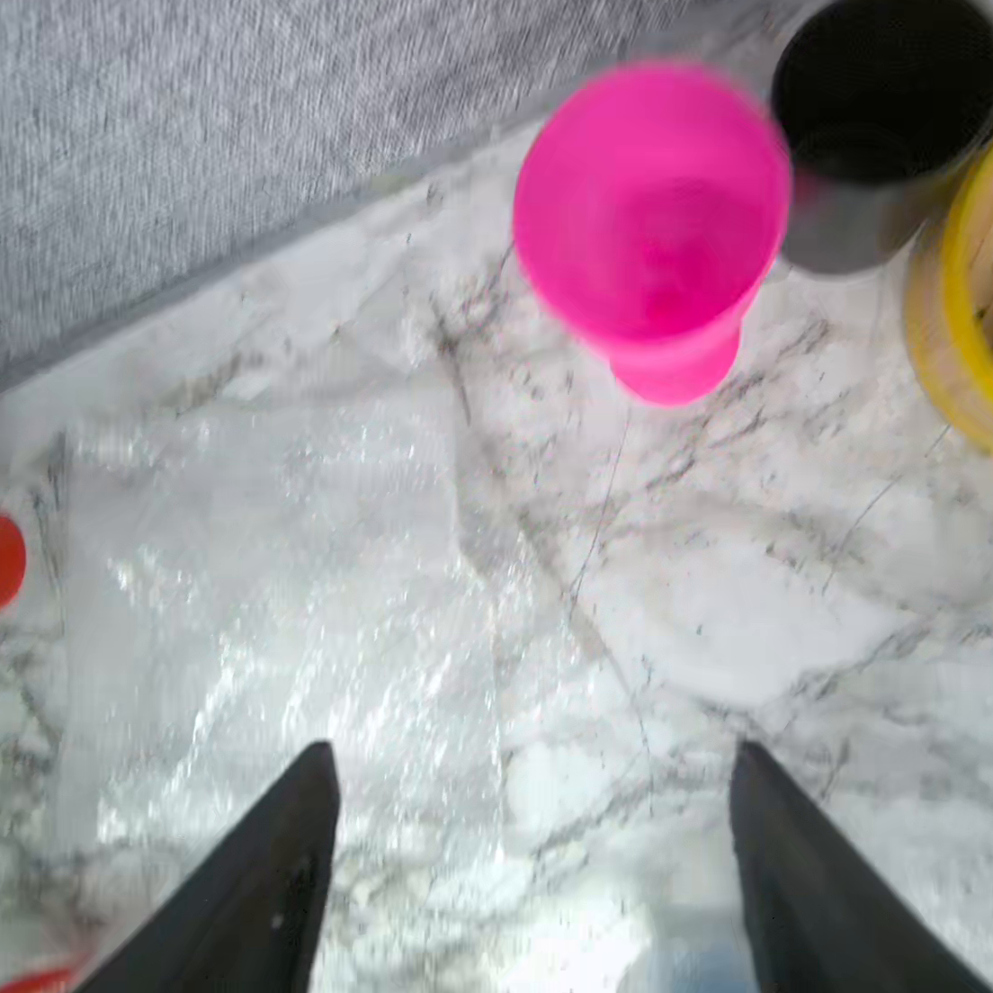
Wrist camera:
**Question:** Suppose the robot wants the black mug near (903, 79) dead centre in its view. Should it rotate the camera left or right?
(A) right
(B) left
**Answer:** A

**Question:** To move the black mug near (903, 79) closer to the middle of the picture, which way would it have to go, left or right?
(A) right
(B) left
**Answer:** B

